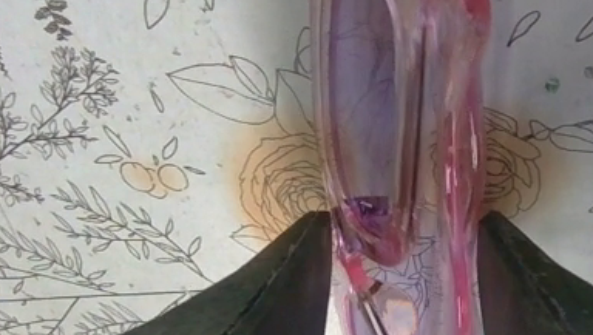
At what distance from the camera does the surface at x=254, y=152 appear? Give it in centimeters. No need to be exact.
Approximately 16 cm.
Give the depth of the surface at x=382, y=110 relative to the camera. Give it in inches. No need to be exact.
That's 5 in.
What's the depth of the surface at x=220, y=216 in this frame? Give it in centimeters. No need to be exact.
18 cm from the camera.
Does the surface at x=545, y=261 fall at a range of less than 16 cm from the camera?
yes
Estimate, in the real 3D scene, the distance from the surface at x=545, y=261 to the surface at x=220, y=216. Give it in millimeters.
About 93 mm, straight-line.
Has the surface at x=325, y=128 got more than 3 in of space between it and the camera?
yes
